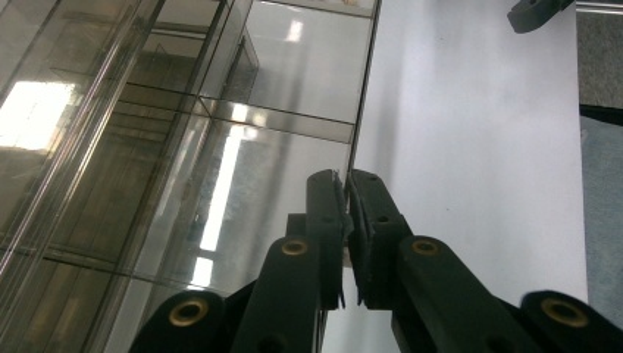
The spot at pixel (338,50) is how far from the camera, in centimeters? Somewhere near 23.7 cm.
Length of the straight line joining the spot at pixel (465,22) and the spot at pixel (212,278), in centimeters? Looks like 25.4 cm.
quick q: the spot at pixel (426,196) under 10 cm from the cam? no
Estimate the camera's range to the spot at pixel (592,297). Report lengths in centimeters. Roughly 24.0 cm.
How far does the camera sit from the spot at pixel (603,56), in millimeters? Somewhere near 1010 mm.
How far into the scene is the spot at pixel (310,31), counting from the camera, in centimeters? Close to 24.4 cm.
